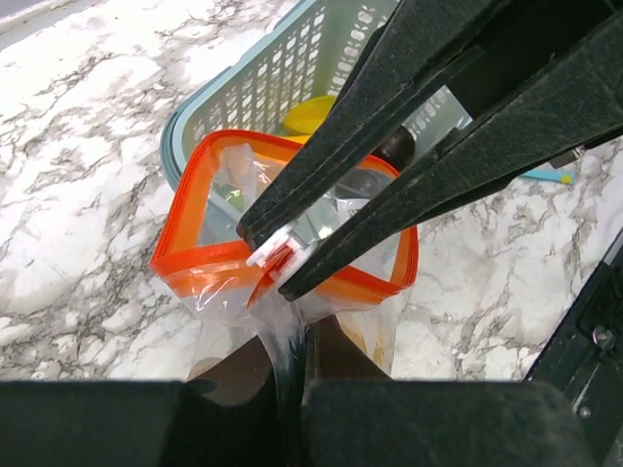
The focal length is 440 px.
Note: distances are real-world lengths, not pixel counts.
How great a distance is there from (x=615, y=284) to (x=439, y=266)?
0.808 ft

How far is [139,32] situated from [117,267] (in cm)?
30.9

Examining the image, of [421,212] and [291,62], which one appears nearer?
[421,212]

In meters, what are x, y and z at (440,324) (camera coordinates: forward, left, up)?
(0.507, -0.151, -0.106)

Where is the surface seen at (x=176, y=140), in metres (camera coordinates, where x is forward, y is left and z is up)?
(0.335, 0.100, 0.069)

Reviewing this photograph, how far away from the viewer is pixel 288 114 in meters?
0.526

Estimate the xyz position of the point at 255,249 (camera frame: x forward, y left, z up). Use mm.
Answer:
(103, 13, -4)

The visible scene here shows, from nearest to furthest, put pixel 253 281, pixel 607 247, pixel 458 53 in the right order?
pixel 458 53, pixel 253 281, pixel 607 247

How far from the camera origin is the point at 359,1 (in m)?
0.442

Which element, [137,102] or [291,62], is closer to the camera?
[291,62]

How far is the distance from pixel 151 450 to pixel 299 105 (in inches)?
20.37

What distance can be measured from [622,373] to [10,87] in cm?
79.8

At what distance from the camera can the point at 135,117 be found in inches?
20.78

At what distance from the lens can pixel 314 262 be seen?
98 millimetres

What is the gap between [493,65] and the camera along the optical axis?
0.368 ft

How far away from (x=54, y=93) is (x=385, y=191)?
1.812 ft

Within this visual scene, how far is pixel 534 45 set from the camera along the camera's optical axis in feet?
0.322

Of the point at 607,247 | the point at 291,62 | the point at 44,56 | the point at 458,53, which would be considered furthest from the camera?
the point at 607,247

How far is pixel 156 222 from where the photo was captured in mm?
488

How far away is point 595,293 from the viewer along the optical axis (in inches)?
21.84

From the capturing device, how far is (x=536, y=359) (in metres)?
0.517

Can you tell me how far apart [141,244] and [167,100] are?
18.4 centimetres

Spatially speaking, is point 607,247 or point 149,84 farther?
point 607,247
